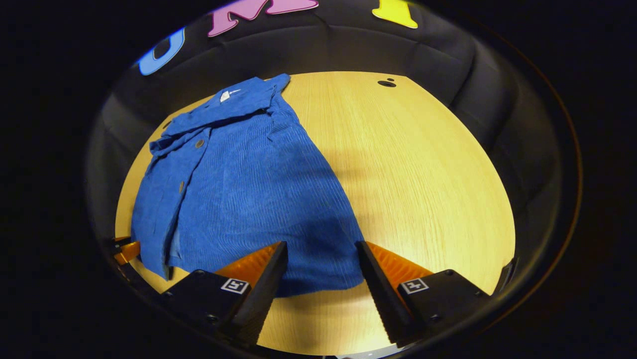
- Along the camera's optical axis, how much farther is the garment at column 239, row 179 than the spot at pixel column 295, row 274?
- Estimated 0.061m.
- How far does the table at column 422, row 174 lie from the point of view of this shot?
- It's 0.185m away.
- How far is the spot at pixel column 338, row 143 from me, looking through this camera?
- Depth: 0.224m.
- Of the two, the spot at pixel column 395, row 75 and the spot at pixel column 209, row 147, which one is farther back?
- The farther one is the spot at pixel column 395, row 75.
